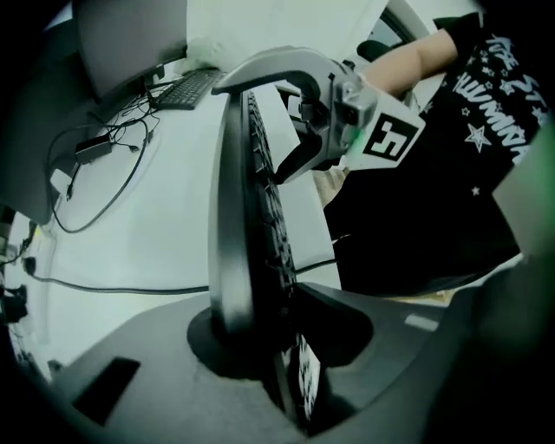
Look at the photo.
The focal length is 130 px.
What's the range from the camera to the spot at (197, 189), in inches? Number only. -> 7.1
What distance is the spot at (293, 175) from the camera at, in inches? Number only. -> 7.4
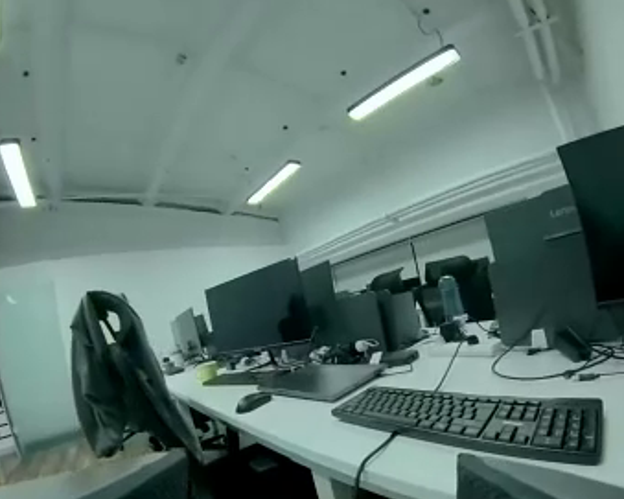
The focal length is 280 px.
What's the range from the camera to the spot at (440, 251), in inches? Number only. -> 148.6
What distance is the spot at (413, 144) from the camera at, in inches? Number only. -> 138.0
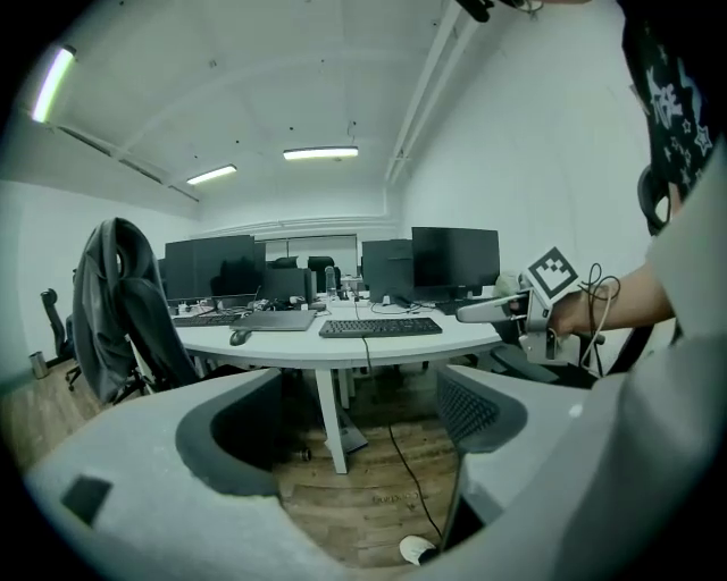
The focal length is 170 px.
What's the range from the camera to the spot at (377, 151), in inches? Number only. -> 105.2
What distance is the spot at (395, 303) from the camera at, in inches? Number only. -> 42.0
